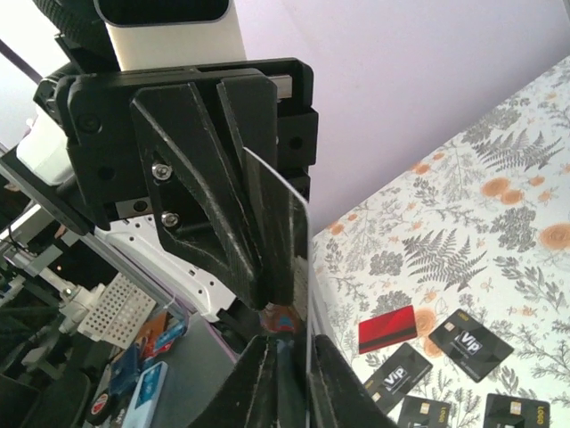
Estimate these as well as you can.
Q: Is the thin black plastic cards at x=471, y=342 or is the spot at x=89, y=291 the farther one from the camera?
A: the spot at x=89, y=291
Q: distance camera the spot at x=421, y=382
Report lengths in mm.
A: 430 mm
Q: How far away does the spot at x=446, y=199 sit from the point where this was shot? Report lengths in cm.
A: 63.5 cm
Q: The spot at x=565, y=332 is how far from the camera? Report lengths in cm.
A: 37.5 cm
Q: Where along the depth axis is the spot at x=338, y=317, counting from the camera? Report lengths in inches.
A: 23.4 in
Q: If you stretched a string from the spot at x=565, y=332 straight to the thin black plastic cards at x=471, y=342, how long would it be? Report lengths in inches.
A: 3.6 in
